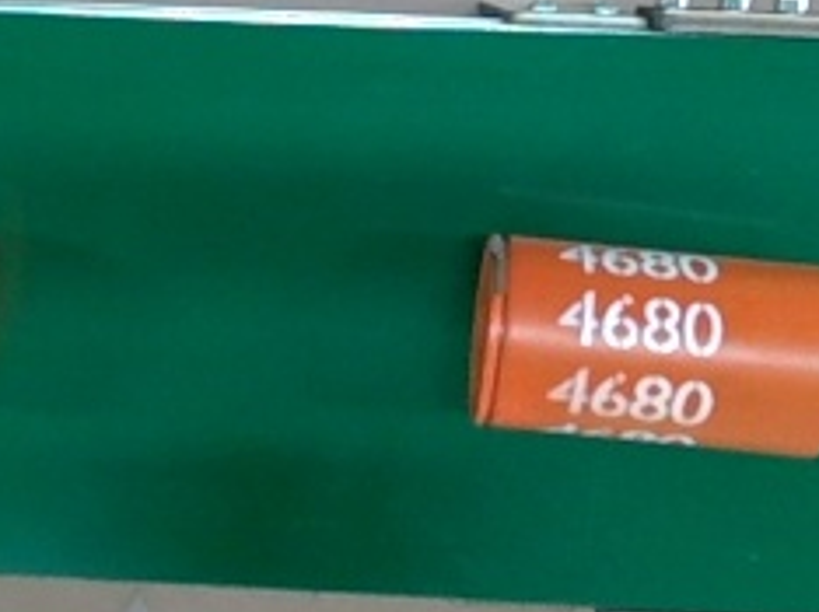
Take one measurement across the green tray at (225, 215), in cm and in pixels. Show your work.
Physical span: about 14.6 cm
Edge pixels: (56, 572), (82, 13)
Apparent span = sqrt((82 - 56)^2 + (572 - 13)^2) = 560 px
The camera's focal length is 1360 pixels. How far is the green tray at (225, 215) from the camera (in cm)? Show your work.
Depth = focal length * physical span / apparent span = 1360 * 14.6 / 560 = 35.5 cm
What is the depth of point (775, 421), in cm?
31.0
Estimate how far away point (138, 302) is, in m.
0.34
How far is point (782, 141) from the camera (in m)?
0.33
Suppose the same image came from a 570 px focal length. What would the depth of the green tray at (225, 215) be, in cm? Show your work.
Depth = focal length * physical span / apparent span = 570 * 14.6 / 560 = 14.9 cm
